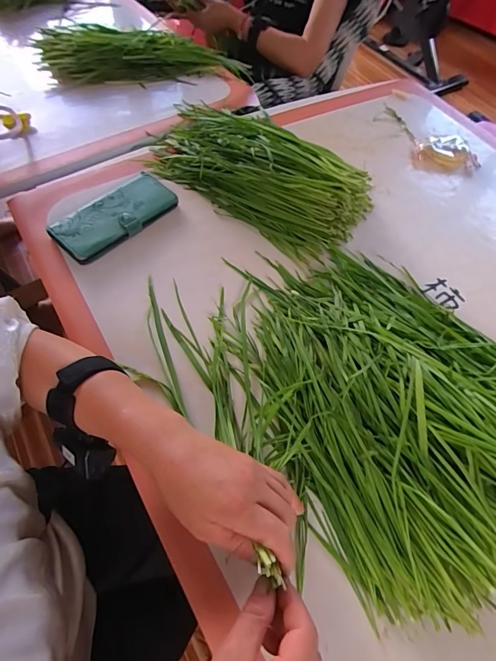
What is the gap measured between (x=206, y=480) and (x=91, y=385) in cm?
14.0

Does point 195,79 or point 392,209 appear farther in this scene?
point 195,79

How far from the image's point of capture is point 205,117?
0.599 meters

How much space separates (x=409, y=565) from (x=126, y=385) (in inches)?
11.10

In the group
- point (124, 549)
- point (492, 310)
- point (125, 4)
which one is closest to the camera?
point (124, 549)

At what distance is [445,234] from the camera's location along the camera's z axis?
54.6 cm

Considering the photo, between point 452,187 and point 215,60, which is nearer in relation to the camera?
point 452,187

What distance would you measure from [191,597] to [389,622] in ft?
0.547

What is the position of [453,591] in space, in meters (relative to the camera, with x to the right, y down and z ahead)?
(0.158, 0.202, 0.288)

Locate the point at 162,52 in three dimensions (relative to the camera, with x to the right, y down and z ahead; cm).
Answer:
(-15.7, -50.7, 68.1)

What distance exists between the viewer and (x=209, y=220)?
0.528 meters

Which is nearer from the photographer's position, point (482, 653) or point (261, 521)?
point (261, 521)

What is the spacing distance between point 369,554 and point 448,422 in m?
0.134

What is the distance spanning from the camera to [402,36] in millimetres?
2137

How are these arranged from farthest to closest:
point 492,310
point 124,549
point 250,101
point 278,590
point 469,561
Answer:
point 250,101, point 492,310, point 124,549, point 469,561, point 278,590

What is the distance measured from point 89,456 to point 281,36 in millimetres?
982

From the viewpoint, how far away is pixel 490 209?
1.892ft

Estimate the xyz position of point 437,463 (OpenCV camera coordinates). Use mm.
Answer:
(167, 117, 328)

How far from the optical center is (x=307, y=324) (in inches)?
16.40

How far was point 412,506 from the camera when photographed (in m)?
0.313

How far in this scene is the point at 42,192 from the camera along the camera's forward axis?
526 mm

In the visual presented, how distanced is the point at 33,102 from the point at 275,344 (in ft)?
1.969

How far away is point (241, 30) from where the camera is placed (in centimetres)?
88.3
